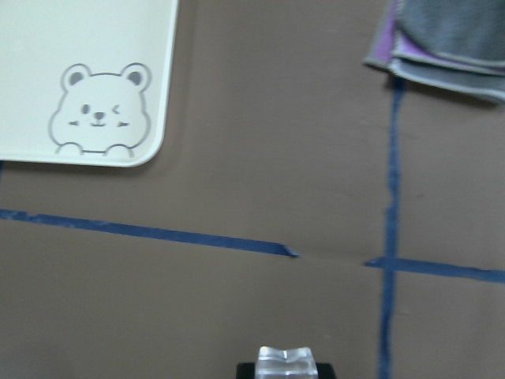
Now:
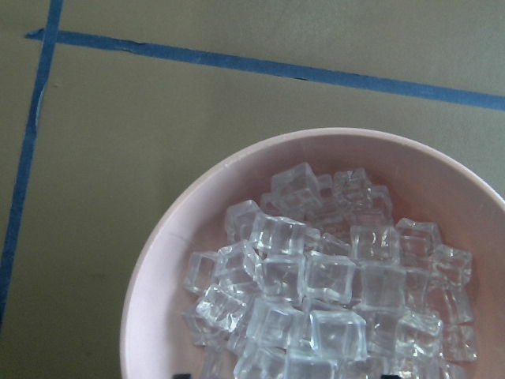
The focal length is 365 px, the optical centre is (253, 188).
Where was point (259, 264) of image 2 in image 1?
out of view
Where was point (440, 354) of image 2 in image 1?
out of view
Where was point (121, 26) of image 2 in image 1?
[460, 252]
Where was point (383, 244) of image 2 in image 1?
out of view
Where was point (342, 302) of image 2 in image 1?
out of view
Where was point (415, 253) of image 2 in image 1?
out of view
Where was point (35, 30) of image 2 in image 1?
[374, 258]
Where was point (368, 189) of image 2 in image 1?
out of view
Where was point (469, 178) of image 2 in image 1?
out of view
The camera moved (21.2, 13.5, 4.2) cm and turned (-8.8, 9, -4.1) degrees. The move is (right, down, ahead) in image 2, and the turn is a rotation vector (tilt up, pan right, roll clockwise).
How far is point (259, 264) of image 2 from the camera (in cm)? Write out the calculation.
Same point in image 1: out of view, so can't triangulate
Estimated depth ≈ 20.5 cm
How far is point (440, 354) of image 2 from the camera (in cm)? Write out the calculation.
Same point in image 1: out of view, so can't triangulate
Estimated depth ≈ 20.3 cm
